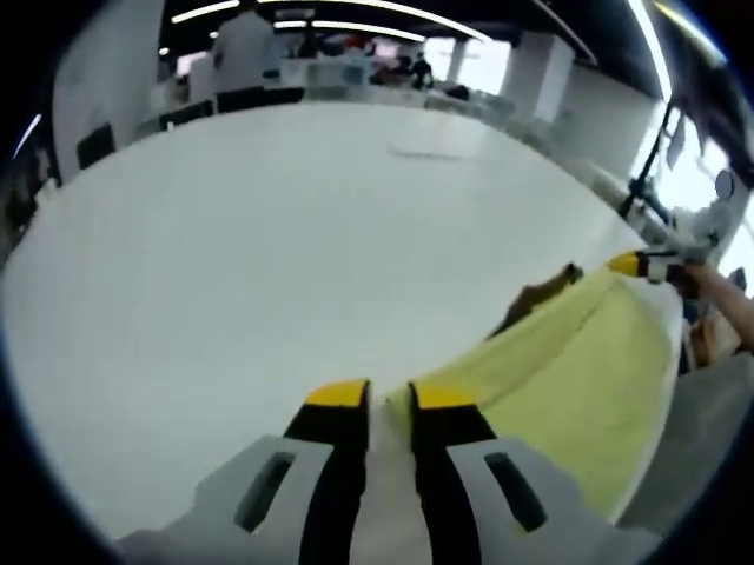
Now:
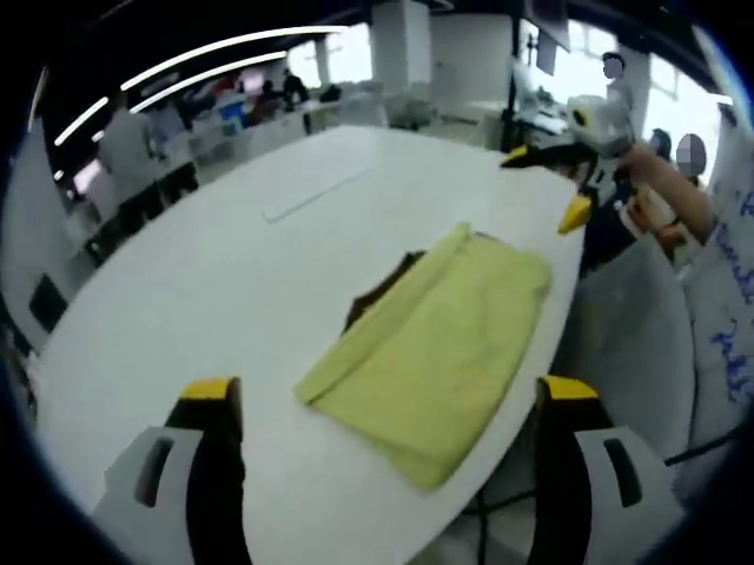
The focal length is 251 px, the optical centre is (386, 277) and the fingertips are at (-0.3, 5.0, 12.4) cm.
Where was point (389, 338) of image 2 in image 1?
[544, 366]
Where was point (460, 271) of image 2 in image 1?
[614, 310]
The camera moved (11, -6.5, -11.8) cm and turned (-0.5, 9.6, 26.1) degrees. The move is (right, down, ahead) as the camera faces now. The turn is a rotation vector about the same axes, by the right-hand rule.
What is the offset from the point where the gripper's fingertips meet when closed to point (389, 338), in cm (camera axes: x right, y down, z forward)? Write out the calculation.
Match in image 1: (544, 366)
Lens distortion: too large to triangulate
Depth by eye: about 28.8 cm
Right of the camera: about 0.4 cm
Down from the camera: about 7.2 cm
From the fingertips = (right, down, depth) - fingertips = (0.4, 7.2, 28.8) - (-0.3, 5.0, 12.4) = (0.7, 2.2, 16.4) cm
Would closing now pinch that exact spot? no
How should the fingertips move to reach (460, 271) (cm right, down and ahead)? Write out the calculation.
Match in image 1: (614, 310)
Lens distortion: too large to triangulate
Depth by eye: about 35.6 cm
Right of the camera: about 10.8 cm
Down from the camera: about -0.9 cm
From the fingertips = (right, down, depth) - fingertips = (10.8, -0.9, 35.6) - (-0.3, 5.0, 12.4) = (11.1, -5.9, 23.2) cm
Would closing now pinch that exact spot? no
